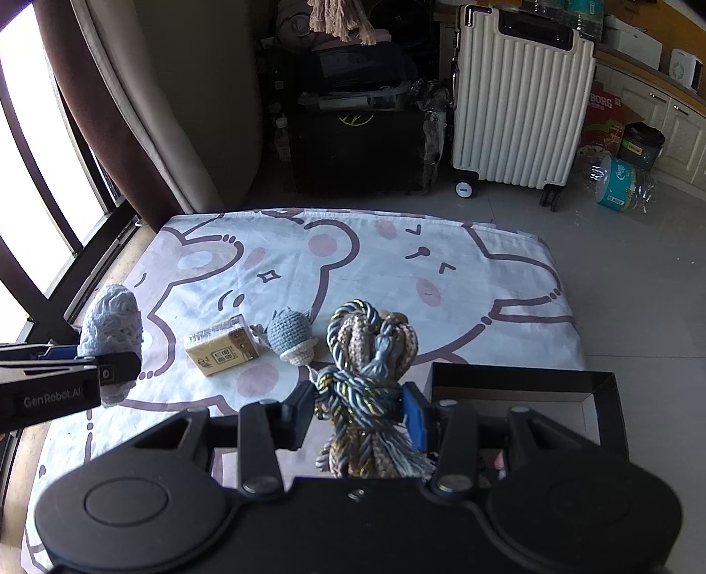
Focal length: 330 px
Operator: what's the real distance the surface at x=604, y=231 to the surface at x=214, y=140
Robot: 41.7 in
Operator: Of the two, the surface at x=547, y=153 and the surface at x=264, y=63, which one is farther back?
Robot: the surface at x=264, y=63
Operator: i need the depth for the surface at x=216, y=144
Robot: 24.7 in
